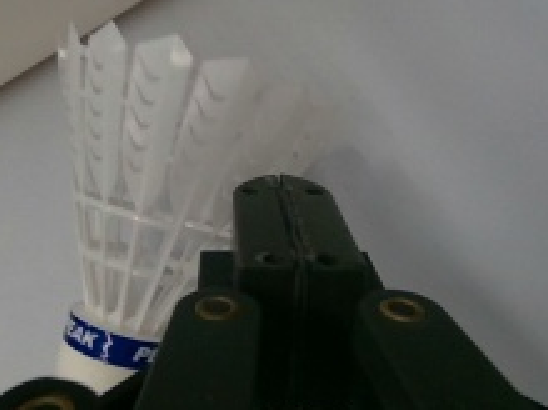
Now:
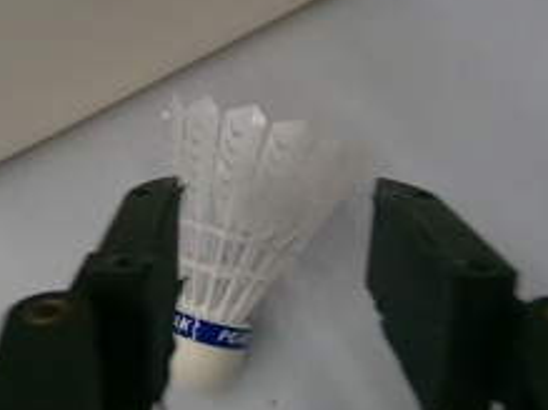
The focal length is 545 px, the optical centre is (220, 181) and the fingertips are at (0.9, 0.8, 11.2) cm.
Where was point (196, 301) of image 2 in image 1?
[105, 308]
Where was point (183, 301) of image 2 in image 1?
[93, 307]
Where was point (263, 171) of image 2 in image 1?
[190, 131]
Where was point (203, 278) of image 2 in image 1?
[114, 277]
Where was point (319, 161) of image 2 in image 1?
[269, 117]
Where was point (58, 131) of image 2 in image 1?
out of view
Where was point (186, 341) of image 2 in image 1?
[95, 363]
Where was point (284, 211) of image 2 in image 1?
[220, 185]
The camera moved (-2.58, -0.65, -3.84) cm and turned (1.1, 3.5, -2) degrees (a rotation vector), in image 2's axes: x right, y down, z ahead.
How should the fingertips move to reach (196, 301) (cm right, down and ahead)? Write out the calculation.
Match in image 1: (105, 308)
Lens distortion: small
With the camera's turn undone = (105, 308) rotated by (-1.1, -3.5, 2) degrees = (64, 316)
Parallax in x = 64 − 196 = -132 px
Pixels from centre = 64 − 220 = -156 px
Depth = (focal length × move right − pixels from centre × move ahead) ÷ parallax = (545 × (-2.58) − (-156) × (-3.84)) ÷ (-132) = (-1406.1 − 599.04) ÷ (-132) = -2005.14 ÷ (-132) = 15.2 cm
Right of the camera = (x − centre x) × depth ÷ focal length = (196 − 220) × 15.2 ÷ 545 = -0.7 cm
Down from the camera = (y − centre y) × depth ÷ focal length = (301 − 181) × 15.2 ÷ 545 = 3.3 cm
From the fingertips = (right, down, depth) − fingertips = (-0.7, 3.3, 15.2) − (0.9, 0.8, 11.2) = (-1.6, 2.5, 4.0) cm
Is that point where the fingertips would close? no
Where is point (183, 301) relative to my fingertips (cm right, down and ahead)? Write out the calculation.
Match in image 1: (93, 307)
Lens distortion: small
With the camera's turn undone = (93, 307) rotated by (-1.1, -3.5, 2) degrees = (52, 315)
Parallax in x = 52 − 183 = -131 px
Pixels from centre = 52 − 220 = -168 px
Depth = (focal length × move right − pixels from centre × move ahead) ÷ parallax = (545 × (-2.58) − (-168) × (-3.84)) ÷ (-131) = (-1406.1 − 645.12) ÷ (-131) = -2051.22 ÷ (-131) = 15.7 cm
Right of the camera = (x − centre x) × depth ÷ focal length = (183 − 220) × 15.7 ÷ 545 = -1.1 cm
Down from the camera = (y − centre y) × depth ÷ focal length = (301 − 181) × 15.7 ÷ 545 = 3.5 cm
From the fingertips = (right, down, depth) − fingertips = (-1.1, 3.5, 15.7) − (0.9, 0.8, 11.2) = (-2.0, 2.7, 4.5) cm
Is that point where the fingertips would close? no
